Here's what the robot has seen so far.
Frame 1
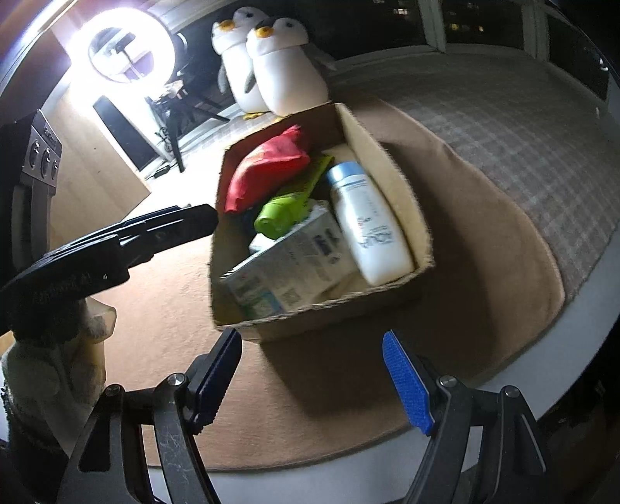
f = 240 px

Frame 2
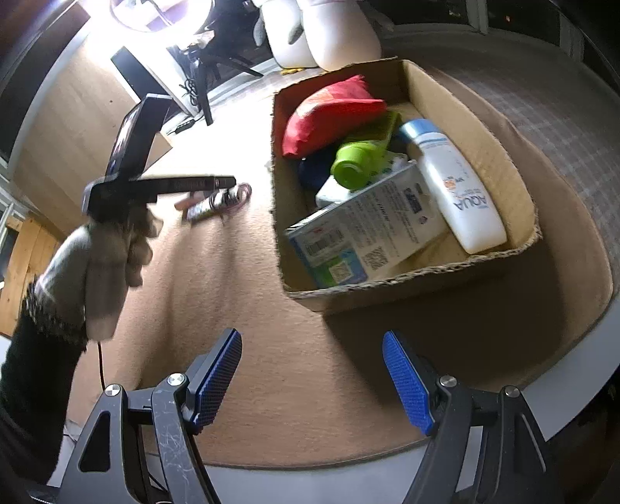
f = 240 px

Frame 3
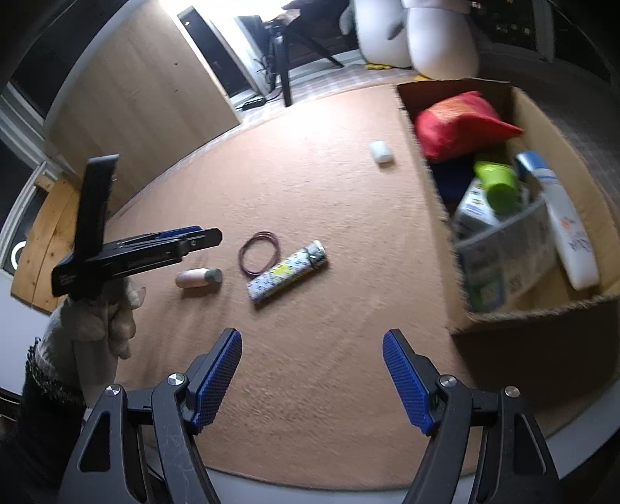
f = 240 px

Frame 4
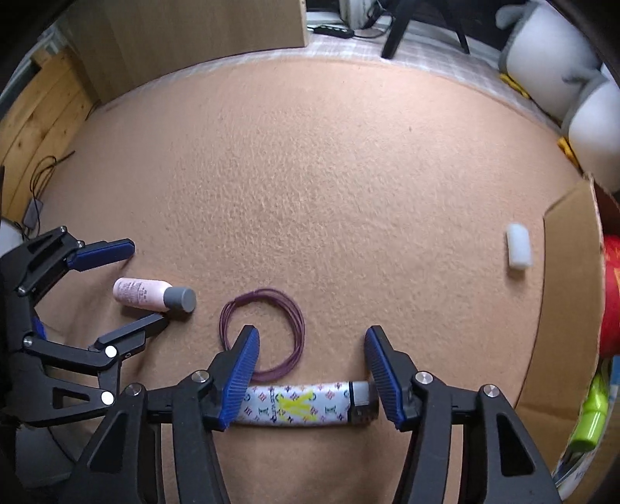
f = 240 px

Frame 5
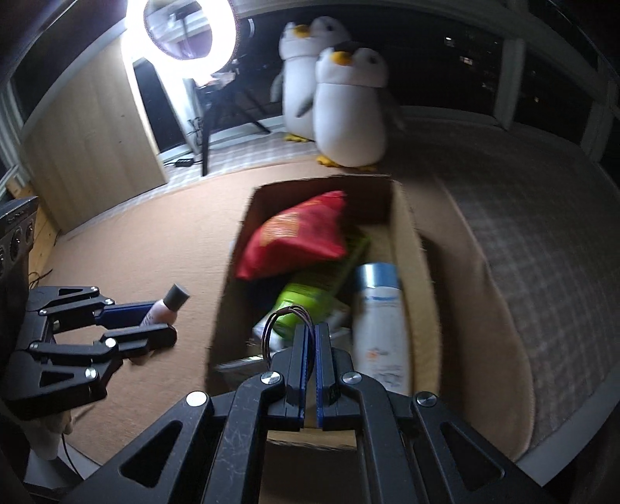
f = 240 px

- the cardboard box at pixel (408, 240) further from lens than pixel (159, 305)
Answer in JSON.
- {"answer": true}
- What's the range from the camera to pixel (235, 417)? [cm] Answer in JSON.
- {"answer_cm": 5.7}
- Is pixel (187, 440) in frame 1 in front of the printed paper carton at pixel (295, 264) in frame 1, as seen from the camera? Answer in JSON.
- {"answer": true}
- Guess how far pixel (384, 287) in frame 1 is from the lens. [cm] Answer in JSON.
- {"answer_cm": 13.6}
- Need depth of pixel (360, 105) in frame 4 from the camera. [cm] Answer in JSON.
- {"answer_cm": 17.0}
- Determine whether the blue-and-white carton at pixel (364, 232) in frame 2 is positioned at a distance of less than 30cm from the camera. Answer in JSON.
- {"answer": true}
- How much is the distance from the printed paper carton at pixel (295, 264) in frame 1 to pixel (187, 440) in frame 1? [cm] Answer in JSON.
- {"answer_cm": 16.0}
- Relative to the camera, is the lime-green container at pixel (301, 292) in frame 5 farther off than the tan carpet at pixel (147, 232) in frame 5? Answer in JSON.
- {"answer": false}
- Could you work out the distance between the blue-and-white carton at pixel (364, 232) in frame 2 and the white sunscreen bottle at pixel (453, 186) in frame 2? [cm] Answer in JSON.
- {"answer_cm": 7.9}
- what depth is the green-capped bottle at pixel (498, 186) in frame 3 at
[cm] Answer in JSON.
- {"answer_cm": 12.1}
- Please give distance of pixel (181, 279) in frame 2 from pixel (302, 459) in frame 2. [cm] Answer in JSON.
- {"answer_cm": 23.1}
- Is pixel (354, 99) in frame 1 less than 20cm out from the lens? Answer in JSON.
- {"answer": false}
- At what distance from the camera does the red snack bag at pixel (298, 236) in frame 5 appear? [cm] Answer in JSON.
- {"answer_cm": 20.4}
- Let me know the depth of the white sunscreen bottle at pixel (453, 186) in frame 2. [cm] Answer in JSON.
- {"answer_cm": 14.6}
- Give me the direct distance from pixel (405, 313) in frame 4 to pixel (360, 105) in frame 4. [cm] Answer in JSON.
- {"answer_cm": 17.4}
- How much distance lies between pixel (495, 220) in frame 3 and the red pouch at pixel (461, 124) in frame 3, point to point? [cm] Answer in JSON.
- {"answer_cm": 8.5}
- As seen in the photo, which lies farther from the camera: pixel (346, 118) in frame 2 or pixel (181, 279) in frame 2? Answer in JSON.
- {"answer": "pixel (181, 279) in frame 2"}
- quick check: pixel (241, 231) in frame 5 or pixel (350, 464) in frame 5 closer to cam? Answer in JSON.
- {"answer": "pixel (350, 464) in frame 5"}
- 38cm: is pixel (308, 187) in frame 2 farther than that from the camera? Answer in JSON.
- {"answer": false}
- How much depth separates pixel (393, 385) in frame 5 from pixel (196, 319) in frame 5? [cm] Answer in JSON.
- {"answer_cm": 9.7}
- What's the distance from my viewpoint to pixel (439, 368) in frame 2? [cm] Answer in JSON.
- {"answer_cm": 14.1}
